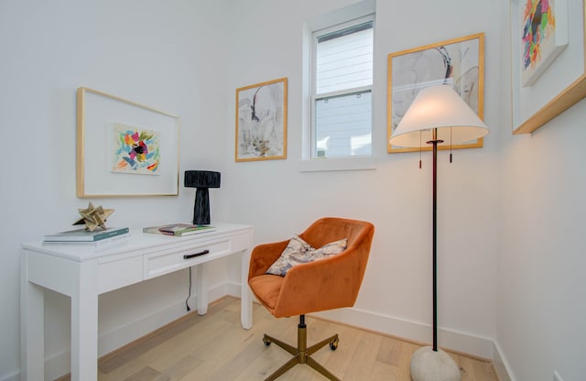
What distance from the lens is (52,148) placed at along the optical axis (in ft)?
4.45

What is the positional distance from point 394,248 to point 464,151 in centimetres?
79

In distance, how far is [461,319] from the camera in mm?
1609

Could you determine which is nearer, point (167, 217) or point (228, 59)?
point (167, 217)

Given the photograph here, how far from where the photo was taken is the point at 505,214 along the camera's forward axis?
55.9 inches

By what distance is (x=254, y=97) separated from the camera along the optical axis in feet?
7.84

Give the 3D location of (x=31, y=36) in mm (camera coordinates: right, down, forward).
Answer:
(-1338, -790, 1280)

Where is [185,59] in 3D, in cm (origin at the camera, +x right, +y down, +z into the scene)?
(-91, -111, 211)

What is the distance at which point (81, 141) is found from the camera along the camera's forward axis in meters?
1.44

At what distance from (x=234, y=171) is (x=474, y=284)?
6.87 ft

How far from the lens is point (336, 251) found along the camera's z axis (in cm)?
151

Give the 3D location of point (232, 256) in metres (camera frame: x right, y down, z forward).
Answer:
(-0.61, 0.66, 2.49)

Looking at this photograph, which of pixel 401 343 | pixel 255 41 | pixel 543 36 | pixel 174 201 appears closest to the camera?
pixel 543 36

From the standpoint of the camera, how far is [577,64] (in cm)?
64

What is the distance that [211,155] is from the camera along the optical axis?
237cm

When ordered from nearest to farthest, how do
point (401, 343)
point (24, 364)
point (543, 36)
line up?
point (543, 36), point (24, 364), point (401, 343)

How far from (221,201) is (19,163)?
55.8 inches

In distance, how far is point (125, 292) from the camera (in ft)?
5.56

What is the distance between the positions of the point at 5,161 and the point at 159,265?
0.88 meters

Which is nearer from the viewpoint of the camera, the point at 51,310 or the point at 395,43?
the point at 51,310

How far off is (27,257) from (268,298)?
3.84 feet

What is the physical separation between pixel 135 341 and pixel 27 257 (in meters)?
0.90

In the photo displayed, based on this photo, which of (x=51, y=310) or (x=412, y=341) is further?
(x=412, y=341)
